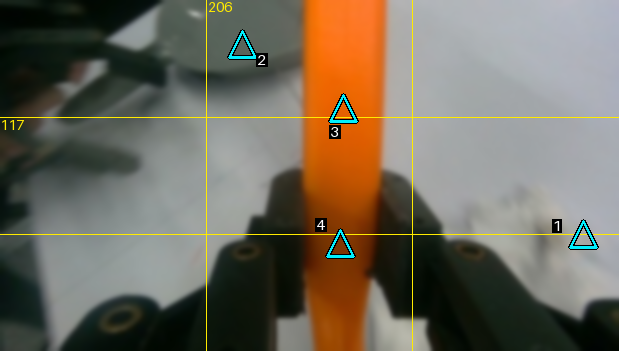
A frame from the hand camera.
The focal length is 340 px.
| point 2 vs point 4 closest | point 4 |
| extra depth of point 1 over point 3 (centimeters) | 8.3 |
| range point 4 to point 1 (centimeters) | 15.1 |
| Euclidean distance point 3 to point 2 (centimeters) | 24.7 |
